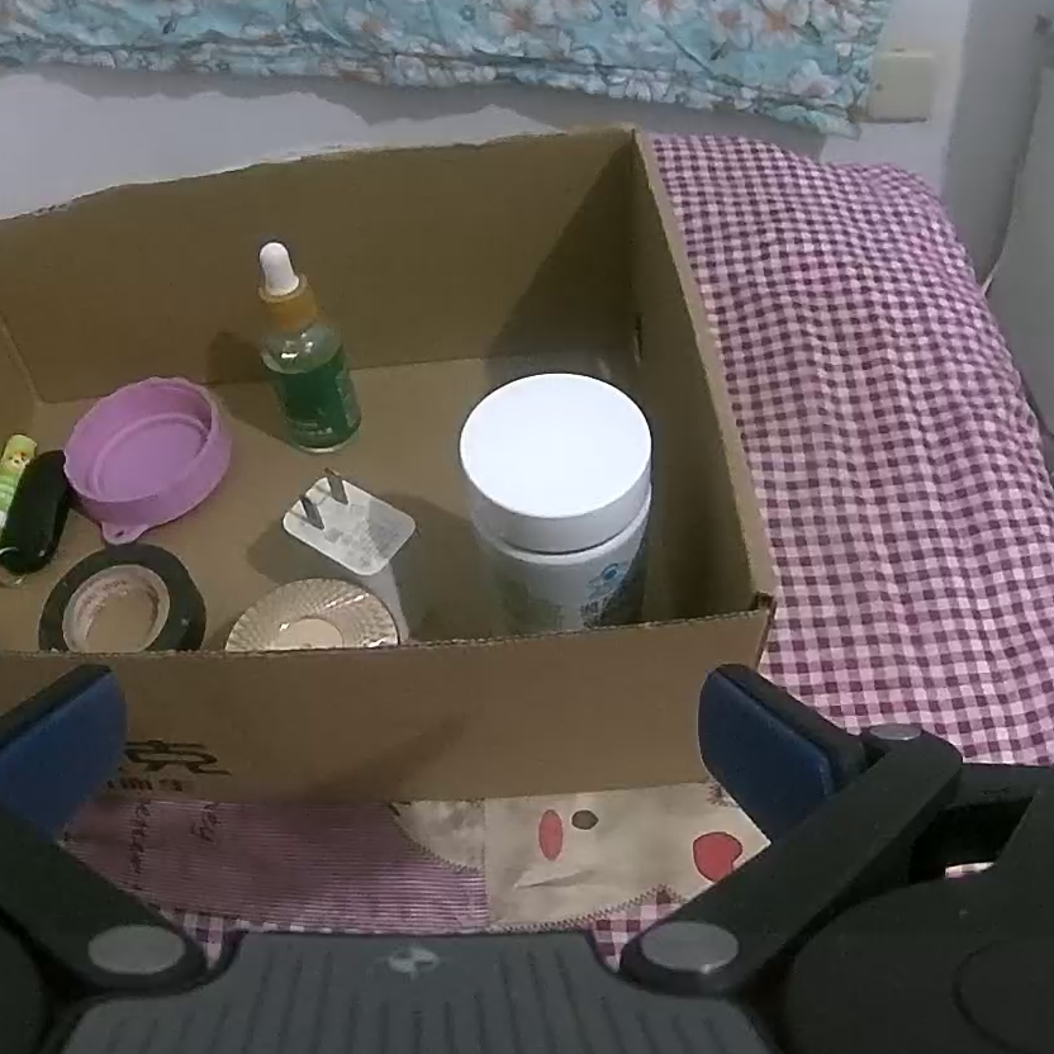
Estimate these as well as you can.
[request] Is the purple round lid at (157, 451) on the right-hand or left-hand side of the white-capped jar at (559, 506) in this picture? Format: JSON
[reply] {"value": "left"}
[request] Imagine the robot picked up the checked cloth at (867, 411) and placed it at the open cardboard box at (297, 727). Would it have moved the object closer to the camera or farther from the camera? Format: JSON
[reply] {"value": "closer"}
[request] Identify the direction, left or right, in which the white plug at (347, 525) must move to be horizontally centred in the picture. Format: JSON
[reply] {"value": "right"}
